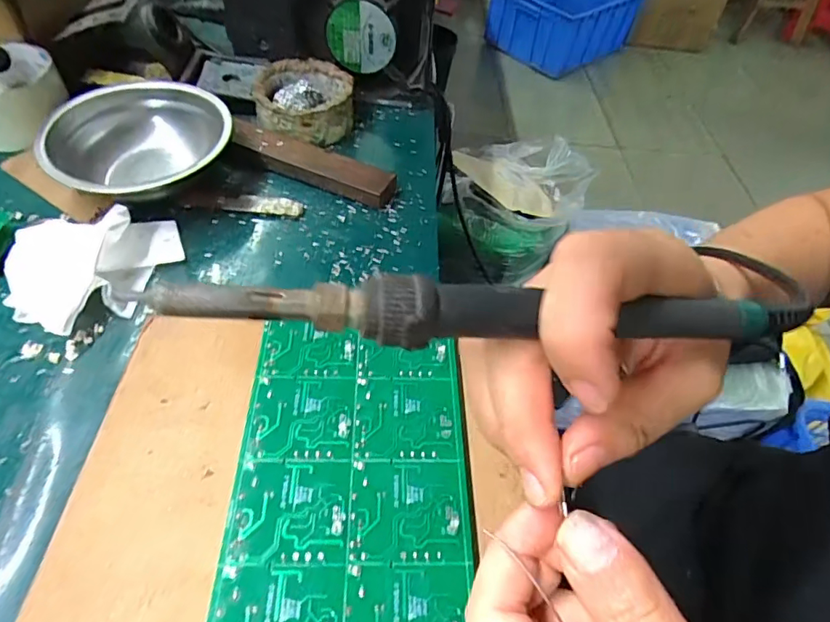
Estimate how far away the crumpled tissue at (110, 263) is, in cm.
32.0
